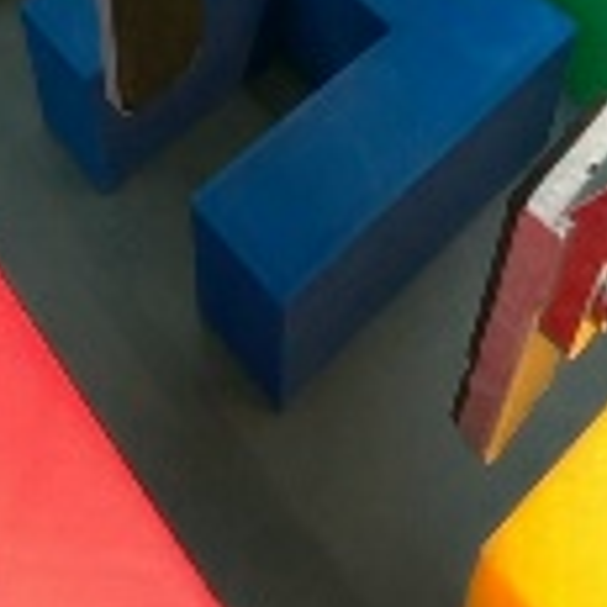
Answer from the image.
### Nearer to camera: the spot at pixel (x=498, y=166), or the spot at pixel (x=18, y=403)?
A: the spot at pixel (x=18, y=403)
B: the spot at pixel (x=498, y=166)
A

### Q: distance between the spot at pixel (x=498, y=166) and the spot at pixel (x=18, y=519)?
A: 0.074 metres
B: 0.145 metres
B

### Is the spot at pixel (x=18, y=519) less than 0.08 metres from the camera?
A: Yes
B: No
B

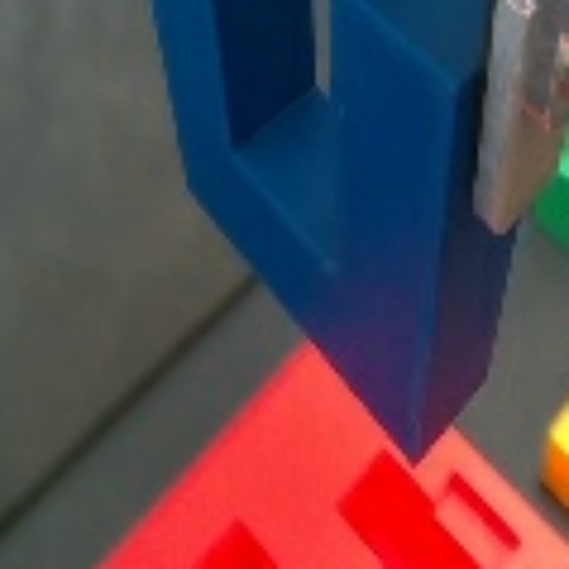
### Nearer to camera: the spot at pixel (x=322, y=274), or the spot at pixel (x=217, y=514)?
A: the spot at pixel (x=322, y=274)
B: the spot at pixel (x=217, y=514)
A

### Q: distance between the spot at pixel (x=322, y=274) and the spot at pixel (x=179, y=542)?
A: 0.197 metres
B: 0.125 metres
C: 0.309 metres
A

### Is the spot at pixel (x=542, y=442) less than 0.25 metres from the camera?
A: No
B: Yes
A

